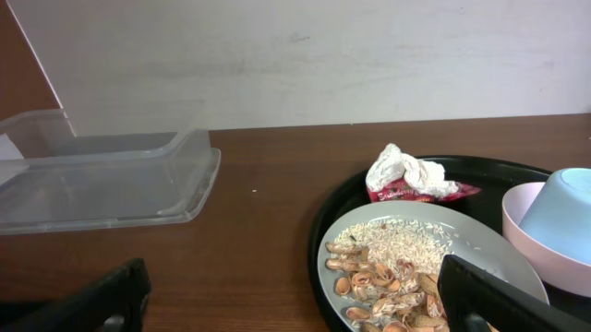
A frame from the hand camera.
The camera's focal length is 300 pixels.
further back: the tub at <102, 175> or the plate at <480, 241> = the tub
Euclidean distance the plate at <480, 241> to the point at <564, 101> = 18.7 in
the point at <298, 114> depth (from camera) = 24.6 in
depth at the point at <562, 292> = 10.2 in
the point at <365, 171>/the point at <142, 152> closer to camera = the point at <142, 152>
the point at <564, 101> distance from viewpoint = 22.7 in
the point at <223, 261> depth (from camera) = 12.8 in
